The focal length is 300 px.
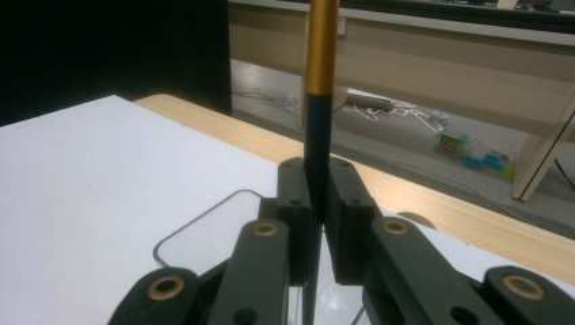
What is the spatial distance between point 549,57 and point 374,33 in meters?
0.634

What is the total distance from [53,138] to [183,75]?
78.2 centimetres

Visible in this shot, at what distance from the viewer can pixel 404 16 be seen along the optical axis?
3.572 ft

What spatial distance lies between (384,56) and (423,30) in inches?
7.27

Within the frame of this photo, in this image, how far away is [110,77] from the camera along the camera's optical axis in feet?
2.799

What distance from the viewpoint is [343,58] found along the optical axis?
142.9 centimetres

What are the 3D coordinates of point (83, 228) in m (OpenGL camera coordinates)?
(-0.188, -0.061, -0.271)

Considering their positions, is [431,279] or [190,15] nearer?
[431,279]

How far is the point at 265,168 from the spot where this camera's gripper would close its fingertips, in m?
0.249

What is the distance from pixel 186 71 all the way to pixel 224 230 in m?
0.995

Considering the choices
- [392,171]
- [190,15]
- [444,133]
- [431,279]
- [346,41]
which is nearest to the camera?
[431,279]

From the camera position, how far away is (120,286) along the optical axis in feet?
0.733

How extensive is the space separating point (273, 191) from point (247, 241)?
0.260 metres

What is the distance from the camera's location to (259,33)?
1.587m

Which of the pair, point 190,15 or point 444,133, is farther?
point 444,133

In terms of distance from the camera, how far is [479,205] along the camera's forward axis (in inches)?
52.40

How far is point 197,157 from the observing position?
374 millimetres

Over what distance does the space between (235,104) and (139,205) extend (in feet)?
5.906

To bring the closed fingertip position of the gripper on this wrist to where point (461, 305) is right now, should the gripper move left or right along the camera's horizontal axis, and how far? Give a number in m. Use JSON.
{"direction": "right", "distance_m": 0.019}

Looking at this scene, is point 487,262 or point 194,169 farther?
point 194,169

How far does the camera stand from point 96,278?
8.99 inches

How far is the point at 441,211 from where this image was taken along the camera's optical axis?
335 mm

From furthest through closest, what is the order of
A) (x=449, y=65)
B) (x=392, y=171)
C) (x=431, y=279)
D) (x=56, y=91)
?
(x=392, y=171)
(x=449, y=65)
(x=56, y=91)
(x=431, y=279)

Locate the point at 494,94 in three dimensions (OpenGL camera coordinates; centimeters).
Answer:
(84.8, 27.9, -119.8)

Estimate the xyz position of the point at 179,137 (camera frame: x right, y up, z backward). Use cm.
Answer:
(-15.1, 3.5, -41.4)

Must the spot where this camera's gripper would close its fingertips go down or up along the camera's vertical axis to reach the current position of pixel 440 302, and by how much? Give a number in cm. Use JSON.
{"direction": "down", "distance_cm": 1.6}

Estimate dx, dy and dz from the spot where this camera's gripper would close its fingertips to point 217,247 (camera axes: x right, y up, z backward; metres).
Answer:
(-0.070, -0.068, -0.146)
